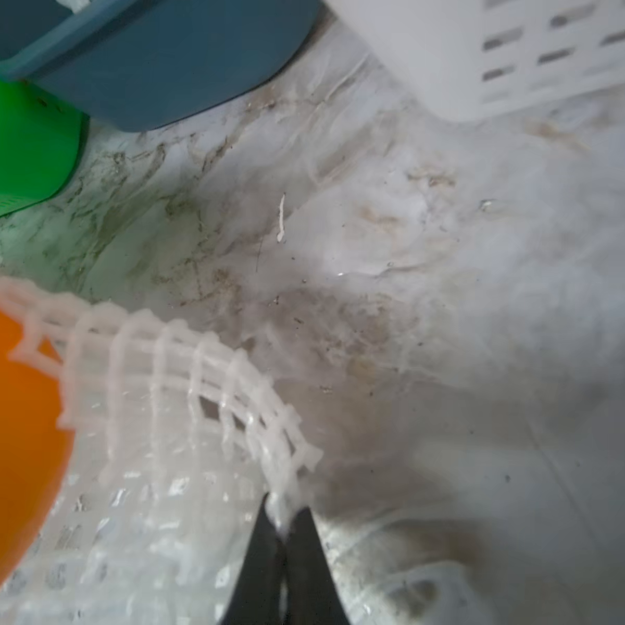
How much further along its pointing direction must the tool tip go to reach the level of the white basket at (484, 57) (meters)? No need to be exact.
0.03 meters more.
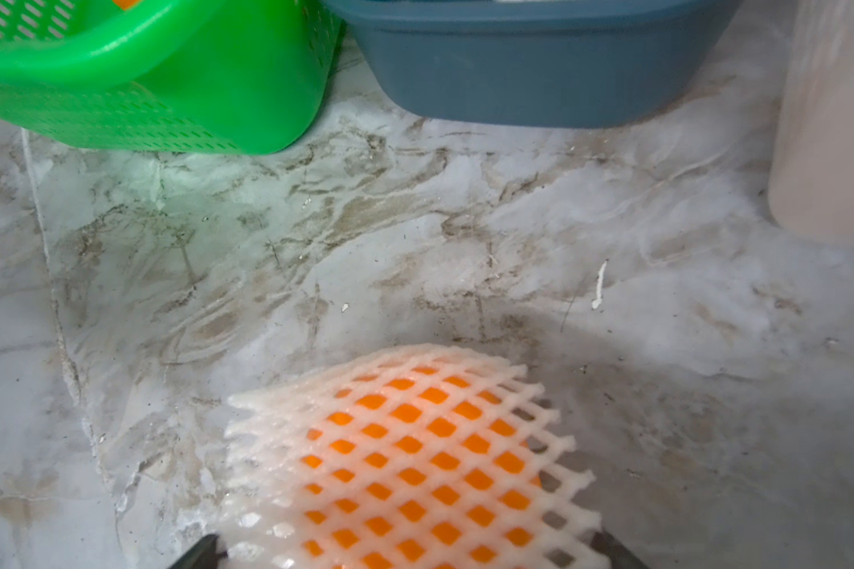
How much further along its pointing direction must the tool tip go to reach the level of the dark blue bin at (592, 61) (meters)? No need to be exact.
0.09 meters more.
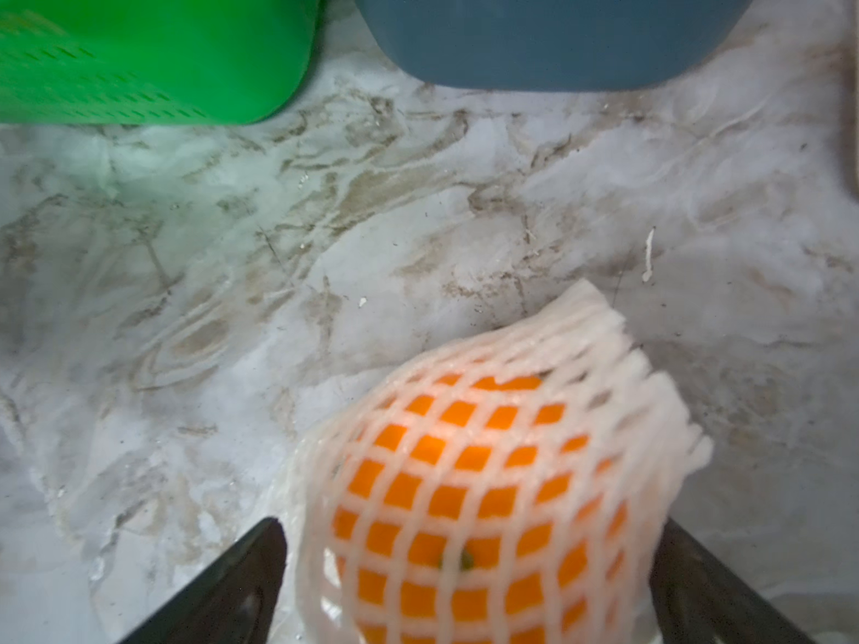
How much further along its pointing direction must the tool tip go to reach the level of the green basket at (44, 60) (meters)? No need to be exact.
0.08 meters more.
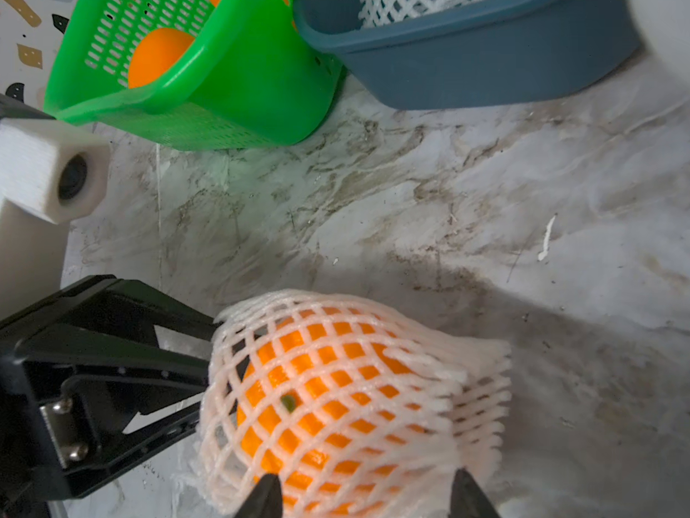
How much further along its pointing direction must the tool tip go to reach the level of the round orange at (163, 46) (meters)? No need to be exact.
0.26 meters more.
